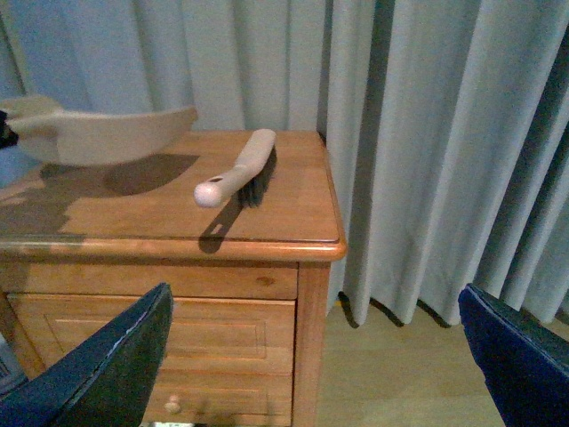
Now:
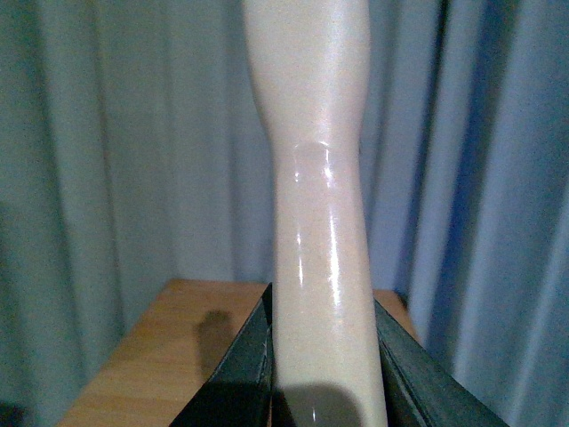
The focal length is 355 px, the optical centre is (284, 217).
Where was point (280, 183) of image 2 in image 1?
moved
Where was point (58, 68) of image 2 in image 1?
out of view
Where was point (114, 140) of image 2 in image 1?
out of view
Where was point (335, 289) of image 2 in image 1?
moved
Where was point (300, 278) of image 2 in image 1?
moved
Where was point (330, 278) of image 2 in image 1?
moved
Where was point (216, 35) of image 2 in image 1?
out of view
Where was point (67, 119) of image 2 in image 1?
out of view
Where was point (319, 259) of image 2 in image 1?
moved
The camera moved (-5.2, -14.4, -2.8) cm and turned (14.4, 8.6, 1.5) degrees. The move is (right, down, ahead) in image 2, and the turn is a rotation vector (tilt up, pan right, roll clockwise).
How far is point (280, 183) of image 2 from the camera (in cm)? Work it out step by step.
Match in image 1: it moved, so can't triangulate
Depth ~ 8.9 cm
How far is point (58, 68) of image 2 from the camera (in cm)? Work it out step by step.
Match in image 1: out of view, so can't triangulate
Depth ~ 53.0 cm
